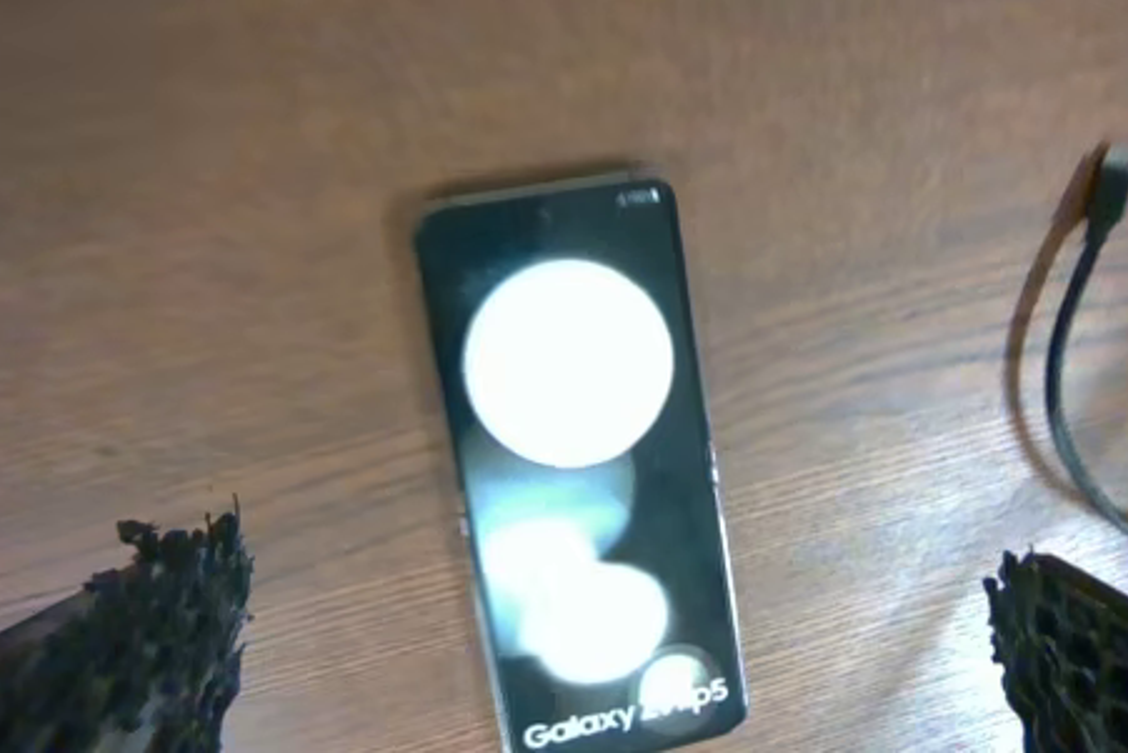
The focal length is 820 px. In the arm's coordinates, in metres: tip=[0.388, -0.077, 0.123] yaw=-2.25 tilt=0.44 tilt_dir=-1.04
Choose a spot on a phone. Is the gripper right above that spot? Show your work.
Phone: pixel (548, 256)
Going straight down, the gripper lands at: (556, 406)
Offset right in the image ≈ -0.002 m
Offset up in the image ≈ 0.041 m
Image right, in the arm's axes = (cos(yaw), sin(yaw)) = (cos(-2.25), sin(-2.25)) = (-0.628, -0.778)
Image up, in the arm's axes = (-sin(yaw), cos(yaw)) = (0.778, -0.628)
Move = offset right × image right + offset up × image up = -0.002 × (-0.628, -0.778) + 0.041 × (0.778, -0.628) = (0.033, -0.024) m
New position = tip + move = (0.388, -0.077) + (0.033, -0.024) = (0.421, -0.101) m
Distance to move = √(0.033² + (-0.024)²) = 0.041 m
Lined up (within 0.02 m)? 0.041 ≥ 0.02, so no
